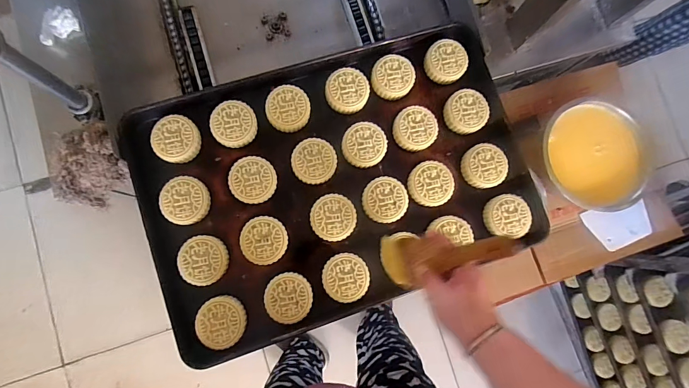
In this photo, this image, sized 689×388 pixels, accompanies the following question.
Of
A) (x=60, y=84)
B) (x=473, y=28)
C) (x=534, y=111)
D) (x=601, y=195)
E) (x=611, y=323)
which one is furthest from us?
(x=611, y=323)

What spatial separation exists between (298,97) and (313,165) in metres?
0.113

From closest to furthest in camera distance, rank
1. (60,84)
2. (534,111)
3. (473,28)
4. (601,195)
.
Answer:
(60,84), (473,28), (601,195), (534,111)

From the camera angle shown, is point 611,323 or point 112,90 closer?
point 112,90

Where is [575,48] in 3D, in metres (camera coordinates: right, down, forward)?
(0.465, -0.294, 0.714)

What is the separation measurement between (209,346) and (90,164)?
0.328 m

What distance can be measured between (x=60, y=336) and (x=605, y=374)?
5.462 ft

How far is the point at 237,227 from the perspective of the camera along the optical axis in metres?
0.550

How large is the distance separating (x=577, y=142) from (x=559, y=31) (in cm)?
22.1

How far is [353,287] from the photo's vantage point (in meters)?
0.529

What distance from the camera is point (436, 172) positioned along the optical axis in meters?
0.566

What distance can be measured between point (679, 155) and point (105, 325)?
2.259 metres

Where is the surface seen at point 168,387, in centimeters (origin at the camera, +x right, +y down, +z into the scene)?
(-56.2, 61.7, 111.5)

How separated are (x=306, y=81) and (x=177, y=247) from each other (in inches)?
12.95

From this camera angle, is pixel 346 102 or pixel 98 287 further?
pixel 98 287

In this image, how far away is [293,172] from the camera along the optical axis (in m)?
0.554

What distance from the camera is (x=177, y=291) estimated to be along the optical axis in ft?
1.656

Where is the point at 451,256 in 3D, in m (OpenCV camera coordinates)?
(0.130, 0.076, 0.429)

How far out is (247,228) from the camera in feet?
1.714

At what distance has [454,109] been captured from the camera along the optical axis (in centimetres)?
58.5

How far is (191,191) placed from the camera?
0.521 meters

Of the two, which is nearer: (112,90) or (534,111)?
(112,90)

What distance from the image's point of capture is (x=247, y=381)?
44.80 inches
